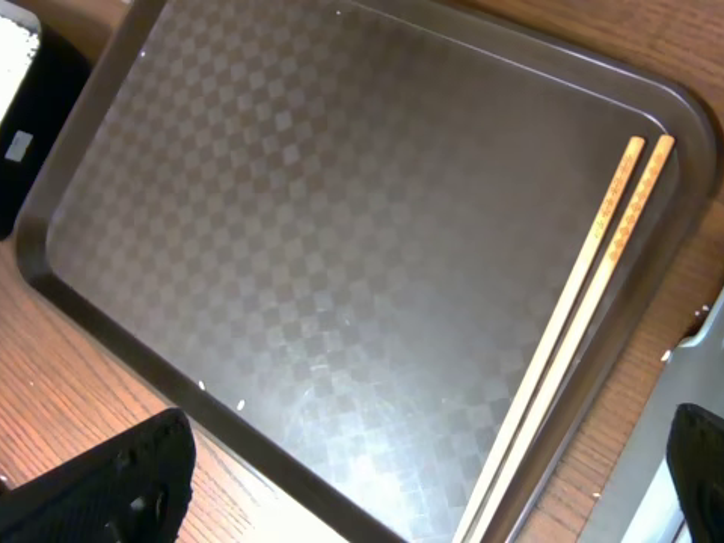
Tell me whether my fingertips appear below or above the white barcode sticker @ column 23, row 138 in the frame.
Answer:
below
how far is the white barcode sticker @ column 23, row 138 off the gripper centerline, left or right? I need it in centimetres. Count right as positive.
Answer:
-29.6
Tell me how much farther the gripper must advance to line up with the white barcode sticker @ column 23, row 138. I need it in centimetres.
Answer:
29.4
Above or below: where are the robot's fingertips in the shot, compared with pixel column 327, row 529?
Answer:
above
